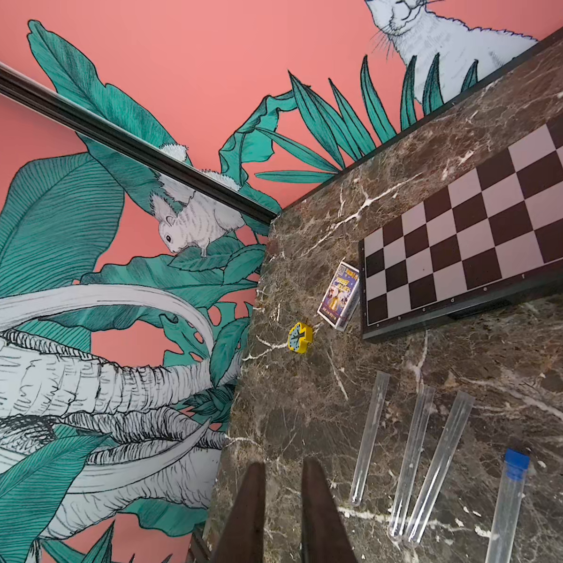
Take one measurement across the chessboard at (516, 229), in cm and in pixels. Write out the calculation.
True size ~ 14.5 cm
Edge pixels: (494, 153), (536, 297)
Apparent size = sqrt((536 - 494)**2 + (297 - 153)**2) = 150 px
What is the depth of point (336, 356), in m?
0.484
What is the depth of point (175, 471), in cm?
69.3
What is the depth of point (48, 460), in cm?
58.1
